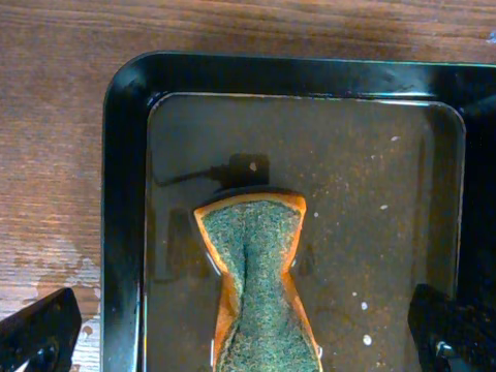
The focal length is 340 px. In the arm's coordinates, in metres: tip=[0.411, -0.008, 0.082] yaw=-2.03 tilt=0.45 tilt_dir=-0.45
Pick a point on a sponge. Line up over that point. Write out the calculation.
Sponge: at (249, 223)
Going straight down, the gripper lands at: (245, 260)
Gap right in the picture ≈ 0.002 m
Gap up in the picture ≈ 0.017 m
Picture right, in the arm's axes = (cos(yaw), sin(yaw)) = (cos(-2.03), sin(-2.03)) = (-0.443, -0.896)
Picture up, in the arm's axes = (-sin(yaw), cos(yaw)) = (0.896, -0.443)
Move = gap right · picture right + gap up · picture up = 0.002 · (-0.443, -0.896) + 0.017 · (0.896, -0.443) = (0.014, -0.009) m
Target = tip + move = (0.411, -0.008) + (0.014, -0.009) = (0.425, -0.017) m
Distance to move = √(0.014² + (-0.009)²) = 0.017 m
Lined up already (within 0.02 m)? 0.017 < 0.02, so yes
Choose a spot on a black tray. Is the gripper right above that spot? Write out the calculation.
Black tray: at (488, 94)
Going straight down, the gripper lands at: (245, 260)
Gap right in the picture ≈ 0.115 m
Gap up in the picture ≈ 0.078 m
Picture right, in the arm's axes = (cos(yaw), sin(yaw)) = (cos(-2.03), sin(-2.03)) = (-0.443, -0.896)
Picture up, in the arm's axes = (-sin(yaw), cos(yaw)) = (0.896, -0.443)
Move = gap right · picture right + gap up · picture up = 0.115 · (-0.443, -0.896) + 0.078 · (0.896, -0.443) = (0.019, -0.138) m
Target = tip + move = (0.411, -0.008) + (0.019, -0.138) = (0.430, -0.146) m
Distance to move = √(0.019² + (-0.138)²) = 0.139 m
Lined up (within 0.02 m)? 0.139 ≥ 0.02, so no
